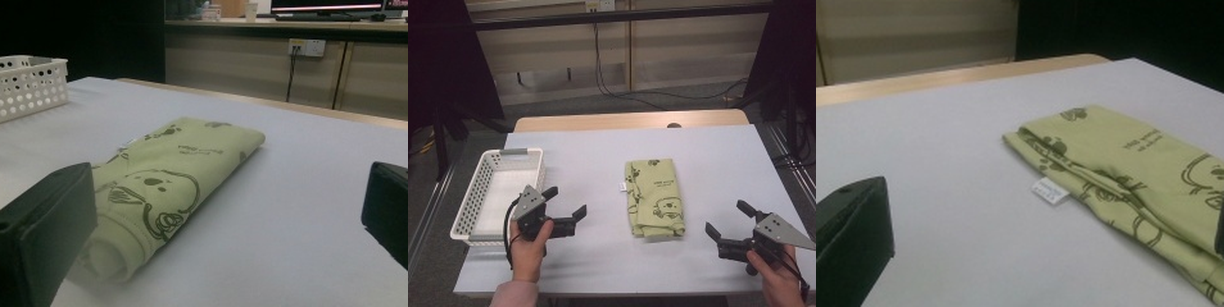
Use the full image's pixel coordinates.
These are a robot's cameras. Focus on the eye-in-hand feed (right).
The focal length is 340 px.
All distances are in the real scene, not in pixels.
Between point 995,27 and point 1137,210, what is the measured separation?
5.292 feet

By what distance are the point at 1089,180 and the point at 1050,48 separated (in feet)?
3.369

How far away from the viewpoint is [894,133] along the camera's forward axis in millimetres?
322

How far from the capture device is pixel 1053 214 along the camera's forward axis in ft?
0.840

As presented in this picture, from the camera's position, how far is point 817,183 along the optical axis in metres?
0.249

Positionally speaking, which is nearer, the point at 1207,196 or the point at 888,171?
the point at 1207,196

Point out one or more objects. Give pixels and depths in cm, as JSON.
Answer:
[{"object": "cloth", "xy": [1126, 175], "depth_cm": 26.9}]

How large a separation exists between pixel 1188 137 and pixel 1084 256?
9.68 inches

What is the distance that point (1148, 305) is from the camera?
0.199 meters

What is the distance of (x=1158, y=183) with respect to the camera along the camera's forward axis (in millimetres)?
268

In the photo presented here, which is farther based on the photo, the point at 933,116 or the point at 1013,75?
the point at 1013,75

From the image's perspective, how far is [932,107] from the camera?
1.233 feet

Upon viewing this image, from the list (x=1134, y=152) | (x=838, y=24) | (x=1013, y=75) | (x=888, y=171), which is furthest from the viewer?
(x=838, y=24)

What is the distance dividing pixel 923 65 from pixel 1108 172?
1450mm

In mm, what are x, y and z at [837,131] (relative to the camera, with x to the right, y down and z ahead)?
(-166, -20, 312)

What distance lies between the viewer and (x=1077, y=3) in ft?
3.494

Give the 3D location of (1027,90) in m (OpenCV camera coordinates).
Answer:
(0.010, -0.082, 0.452)

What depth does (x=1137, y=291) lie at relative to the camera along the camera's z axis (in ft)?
0.678
